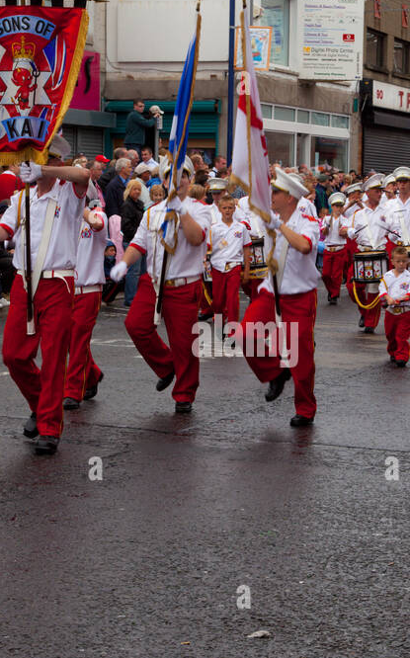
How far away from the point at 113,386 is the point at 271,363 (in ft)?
5.82

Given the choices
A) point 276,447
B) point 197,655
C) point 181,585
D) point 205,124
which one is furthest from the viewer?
point 205,124

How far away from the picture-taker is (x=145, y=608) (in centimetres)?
568

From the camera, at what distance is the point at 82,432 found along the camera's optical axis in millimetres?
9976

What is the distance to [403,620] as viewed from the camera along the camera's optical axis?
5.55m

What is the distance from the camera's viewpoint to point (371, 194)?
57.8 ft

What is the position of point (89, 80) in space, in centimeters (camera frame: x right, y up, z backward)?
(-282, 607, -3497)

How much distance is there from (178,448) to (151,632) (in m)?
4.06

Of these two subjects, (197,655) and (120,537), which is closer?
(197,655)

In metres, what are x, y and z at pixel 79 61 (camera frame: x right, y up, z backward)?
(-0.89, 1.90, -10.19)

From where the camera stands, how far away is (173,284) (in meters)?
11.0

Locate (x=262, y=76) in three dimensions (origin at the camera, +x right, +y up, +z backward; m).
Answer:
(1.54, 6.77, -38.25)

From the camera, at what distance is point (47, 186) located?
9.68m

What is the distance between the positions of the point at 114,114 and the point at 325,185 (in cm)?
679

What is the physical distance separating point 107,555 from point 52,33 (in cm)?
475

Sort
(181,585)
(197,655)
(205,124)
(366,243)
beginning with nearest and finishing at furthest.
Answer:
1. (197,655)
2. (181,585)
3. (366,243)
4. (205,124)

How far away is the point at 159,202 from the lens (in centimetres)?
1151

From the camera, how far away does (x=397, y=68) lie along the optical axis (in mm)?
49558

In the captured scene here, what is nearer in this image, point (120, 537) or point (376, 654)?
point (376, 654)

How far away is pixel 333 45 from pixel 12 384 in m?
29.8

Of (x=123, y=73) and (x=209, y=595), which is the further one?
(x=123, y=73)

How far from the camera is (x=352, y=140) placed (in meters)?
44.7

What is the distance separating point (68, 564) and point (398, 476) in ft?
9.19
